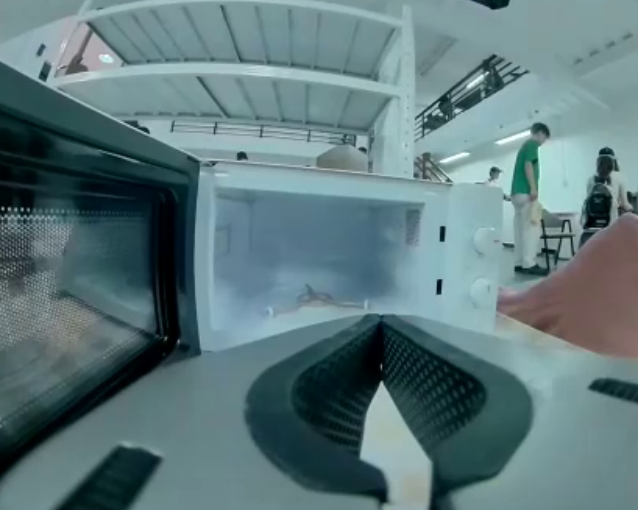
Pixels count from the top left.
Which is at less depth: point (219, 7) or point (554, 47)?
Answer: point (219, 7)
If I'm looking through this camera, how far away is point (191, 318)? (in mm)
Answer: 265
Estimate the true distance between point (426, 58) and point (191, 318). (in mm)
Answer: 4445
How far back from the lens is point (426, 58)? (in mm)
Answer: 2696
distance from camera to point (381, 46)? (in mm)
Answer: 951
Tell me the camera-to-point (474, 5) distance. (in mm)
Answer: 1041
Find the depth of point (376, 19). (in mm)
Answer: 750
